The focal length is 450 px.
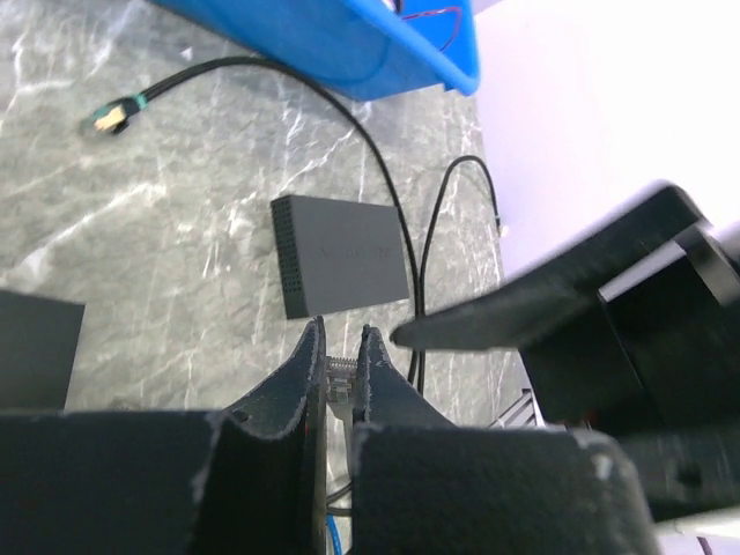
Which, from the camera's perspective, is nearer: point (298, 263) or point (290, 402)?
point (290, 402)

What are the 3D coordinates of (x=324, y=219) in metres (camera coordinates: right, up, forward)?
(-0.038, 0.053, 0.389)

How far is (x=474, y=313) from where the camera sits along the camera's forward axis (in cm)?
17.6

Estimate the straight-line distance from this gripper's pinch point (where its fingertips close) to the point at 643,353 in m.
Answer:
0.115

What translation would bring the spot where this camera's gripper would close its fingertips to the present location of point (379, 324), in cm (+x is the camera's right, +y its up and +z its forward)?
(1.8, -2.8, 32.9)

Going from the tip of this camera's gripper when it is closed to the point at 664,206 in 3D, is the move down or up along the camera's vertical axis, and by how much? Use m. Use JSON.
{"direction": "up", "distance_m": 0.044}

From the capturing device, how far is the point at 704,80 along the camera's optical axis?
645 mm

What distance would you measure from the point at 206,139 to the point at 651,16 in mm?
714

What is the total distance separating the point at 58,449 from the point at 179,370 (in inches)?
11.08

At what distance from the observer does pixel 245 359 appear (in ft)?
1.097

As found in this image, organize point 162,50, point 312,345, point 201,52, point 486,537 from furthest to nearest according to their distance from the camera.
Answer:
point 201,52
point 162,50
point 312,345
point 486,537

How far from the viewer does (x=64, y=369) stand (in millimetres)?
217

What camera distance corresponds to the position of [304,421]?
0.241 feet

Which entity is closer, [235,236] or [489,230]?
[235,236]

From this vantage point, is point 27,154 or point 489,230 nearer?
point 27,154

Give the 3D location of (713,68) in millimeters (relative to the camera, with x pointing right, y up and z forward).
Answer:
(492, 302, 638)

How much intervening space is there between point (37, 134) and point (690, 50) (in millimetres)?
809

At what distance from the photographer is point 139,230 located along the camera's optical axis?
282mm

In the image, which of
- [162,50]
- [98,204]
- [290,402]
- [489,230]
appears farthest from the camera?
[489,230]

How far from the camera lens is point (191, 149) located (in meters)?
0.321

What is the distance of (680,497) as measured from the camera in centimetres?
13.7

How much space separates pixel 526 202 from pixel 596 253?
0.673 meters

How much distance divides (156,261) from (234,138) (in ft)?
0.402

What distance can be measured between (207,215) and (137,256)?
0.062 meters

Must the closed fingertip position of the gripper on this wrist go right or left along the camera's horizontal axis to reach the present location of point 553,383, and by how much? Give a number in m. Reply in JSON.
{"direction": "right", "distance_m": 0.089}

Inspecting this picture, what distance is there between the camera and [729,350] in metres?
0.150

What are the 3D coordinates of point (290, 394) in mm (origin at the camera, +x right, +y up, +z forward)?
(-15, -22, 87)
